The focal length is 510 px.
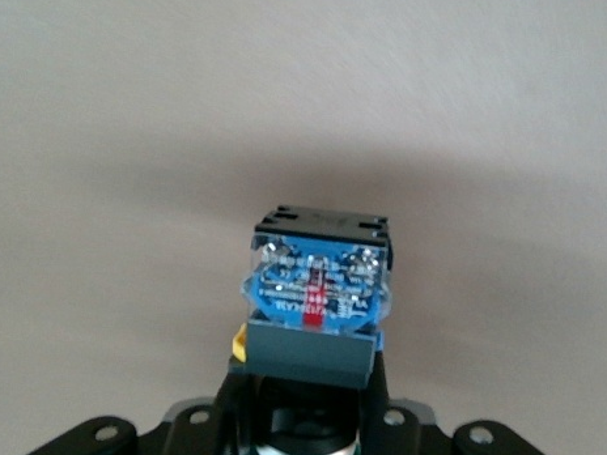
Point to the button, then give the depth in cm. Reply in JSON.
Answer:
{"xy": [314, 300], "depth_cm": 12.8}

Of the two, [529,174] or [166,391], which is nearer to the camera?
[529,174]

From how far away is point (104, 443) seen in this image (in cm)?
11.1

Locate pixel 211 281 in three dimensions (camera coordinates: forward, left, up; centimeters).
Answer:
(23.5, 4.1, -2.4)

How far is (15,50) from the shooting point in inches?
8.99

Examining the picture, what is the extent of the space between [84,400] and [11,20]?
0.179 metres

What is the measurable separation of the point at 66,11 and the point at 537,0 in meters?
0.197

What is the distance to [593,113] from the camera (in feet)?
0.631

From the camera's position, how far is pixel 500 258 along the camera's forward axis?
21.1 centimetres

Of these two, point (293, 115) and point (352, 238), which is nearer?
point (352, 238)

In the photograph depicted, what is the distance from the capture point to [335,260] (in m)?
0.127

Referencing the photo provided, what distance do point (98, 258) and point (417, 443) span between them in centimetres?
18.1

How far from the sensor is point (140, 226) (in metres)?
0.236

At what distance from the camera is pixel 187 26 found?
213 millimetres

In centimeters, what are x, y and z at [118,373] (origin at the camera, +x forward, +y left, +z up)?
(25.4, 8.8, -6.9)

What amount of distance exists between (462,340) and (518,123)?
3.81 inches

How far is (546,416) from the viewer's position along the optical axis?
22.2 cm

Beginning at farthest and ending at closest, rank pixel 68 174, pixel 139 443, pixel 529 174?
1. pixel 68 174
2. pixel 529 174
3. pixel 139 443
